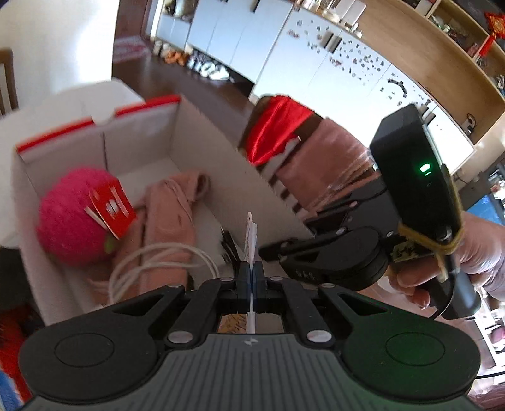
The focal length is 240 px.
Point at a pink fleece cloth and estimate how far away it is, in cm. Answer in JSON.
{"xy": [332, 159], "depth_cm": 51.1}
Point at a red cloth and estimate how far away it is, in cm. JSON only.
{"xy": [269, 137], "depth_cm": 55.9}
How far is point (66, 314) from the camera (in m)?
0.14
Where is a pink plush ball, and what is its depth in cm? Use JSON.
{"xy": [69, 234], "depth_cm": 14.8}
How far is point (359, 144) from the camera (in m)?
0.49
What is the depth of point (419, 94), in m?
1.12
